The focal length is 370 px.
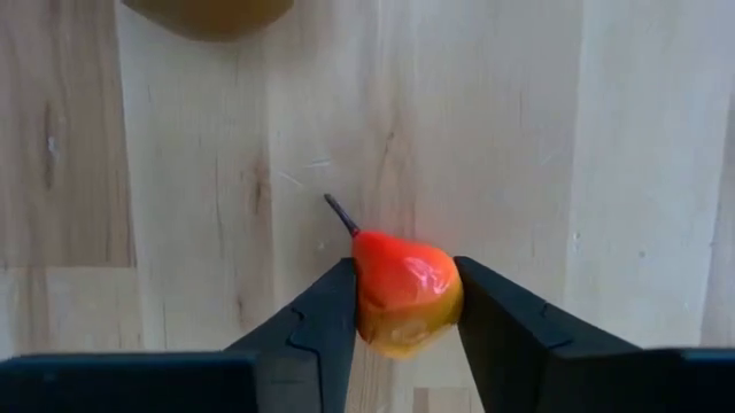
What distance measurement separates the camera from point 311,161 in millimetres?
112

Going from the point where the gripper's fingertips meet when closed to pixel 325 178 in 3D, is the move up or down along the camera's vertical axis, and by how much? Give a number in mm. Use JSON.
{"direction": "up", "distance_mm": 27}

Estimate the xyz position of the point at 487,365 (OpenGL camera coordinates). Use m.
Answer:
(0.025, -0.034, -0.081)

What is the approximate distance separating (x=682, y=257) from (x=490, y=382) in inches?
3.21

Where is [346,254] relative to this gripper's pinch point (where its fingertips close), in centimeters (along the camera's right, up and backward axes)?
(-1.9, 0.4, -0.6)

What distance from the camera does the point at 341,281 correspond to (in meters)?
0.086

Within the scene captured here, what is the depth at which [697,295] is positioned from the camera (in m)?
0.115

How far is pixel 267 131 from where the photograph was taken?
11.1 cm

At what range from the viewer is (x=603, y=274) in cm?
11.5

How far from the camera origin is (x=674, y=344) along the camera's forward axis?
0.118 m

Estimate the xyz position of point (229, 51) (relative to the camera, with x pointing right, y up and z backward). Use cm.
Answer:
(-4.2, 4.6, -10.8)

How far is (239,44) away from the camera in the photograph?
108mm

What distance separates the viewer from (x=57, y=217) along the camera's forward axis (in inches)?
4.54

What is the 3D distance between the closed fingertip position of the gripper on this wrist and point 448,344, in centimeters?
3.0

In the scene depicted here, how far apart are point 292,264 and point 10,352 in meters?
0.098

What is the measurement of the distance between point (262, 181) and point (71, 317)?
7.8cm

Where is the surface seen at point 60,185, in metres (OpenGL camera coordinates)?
(-0.097, 0.007, -0.114)

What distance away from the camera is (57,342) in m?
0.121

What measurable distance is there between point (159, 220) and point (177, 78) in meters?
0.044

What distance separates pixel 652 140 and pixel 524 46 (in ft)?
0.157

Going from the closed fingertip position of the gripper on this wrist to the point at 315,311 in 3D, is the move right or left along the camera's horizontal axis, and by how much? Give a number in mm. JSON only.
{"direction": "left", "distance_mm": 22}

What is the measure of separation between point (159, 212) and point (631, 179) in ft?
0.474
